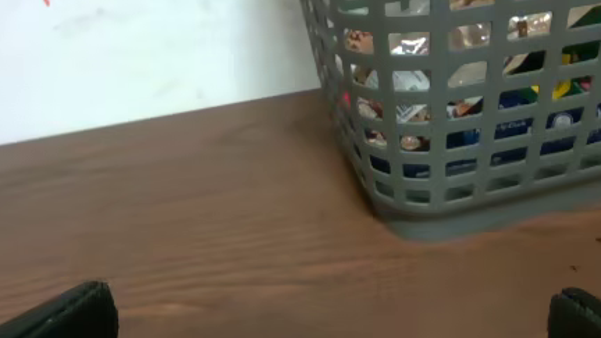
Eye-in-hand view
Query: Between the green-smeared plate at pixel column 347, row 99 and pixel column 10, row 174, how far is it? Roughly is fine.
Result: I can't tell, because I don't see any green-smeared plate.
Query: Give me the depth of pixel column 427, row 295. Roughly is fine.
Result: 31 cm.
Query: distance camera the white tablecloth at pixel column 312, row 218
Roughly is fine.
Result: No white tablecloth in view, so I can't say.
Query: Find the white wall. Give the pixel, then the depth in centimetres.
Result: column 78, row 11, 55 cm
